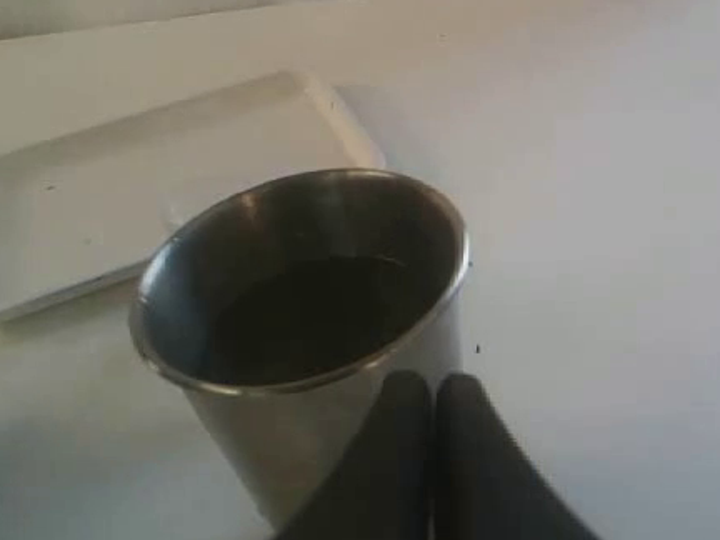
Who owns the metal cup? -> I can't tell from the photo who owns the cup.
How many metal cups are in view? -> Just one
Which is nearest the camera out of the spot at pixel (559, 299) and the spot at pixel (489, 507)? -> spot at pixel (489, 507)
Which object lies further away from the lens, the spot at pixel (142, 370) or the tumbler located at (309, 307)? -> spot at pixel (142, 370)
Estimate the distance between the camera and the spot at pixel (144, 424). Give it in cm. -> 36.4
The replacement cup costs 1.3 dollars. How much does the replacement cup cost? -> 1.3 dollars
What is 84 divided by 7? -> 84 divided by 7 is 12.
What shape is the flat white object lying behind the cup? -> Rectangular with rounded corners
Checking: how far is the spot at pixel (142, 370) from the tumbler located at (309, 307) (cm)? -> 15.6
